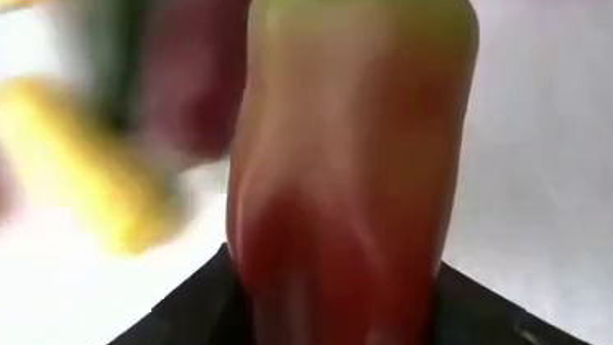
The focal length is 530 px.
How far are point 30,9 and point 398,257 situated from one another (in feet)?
0.971

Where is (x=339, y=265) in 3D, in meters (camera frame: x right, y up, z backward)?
(0.005, -0.014, -0.080)

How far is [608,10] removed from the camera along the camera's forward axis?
8.24 inches

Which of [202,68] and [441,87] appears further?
[202,68]

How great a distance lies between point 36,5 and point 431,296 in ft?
0.971

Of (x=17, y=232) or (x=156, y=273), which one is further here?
(x=17, y=232)

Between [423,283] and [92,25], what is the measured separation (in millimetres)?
230

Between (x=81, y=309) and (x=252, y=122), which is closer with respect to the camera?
(x=252, y=122)

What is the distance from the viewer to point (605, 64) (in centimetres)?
21.0

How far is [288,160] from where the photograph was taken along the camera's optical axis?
79mm

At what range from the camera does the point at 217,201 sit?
0.261 m

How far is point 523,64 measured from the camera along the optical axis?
0.219m

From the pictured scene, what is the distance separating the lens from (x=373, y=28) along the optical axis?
0.242ft

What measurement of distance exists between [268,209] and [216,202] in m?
0.185

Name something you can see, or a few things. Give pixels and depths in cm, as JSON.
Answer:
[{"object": "long red pepper", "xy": [344, 191], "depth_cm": 7.8}]

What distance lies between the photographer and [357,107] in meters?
0.076

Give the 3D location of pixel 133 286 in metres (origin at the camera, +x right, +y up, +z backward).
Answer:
(-0.092, -0.061, -0.278)

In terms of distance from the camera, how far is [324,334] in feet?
0.268
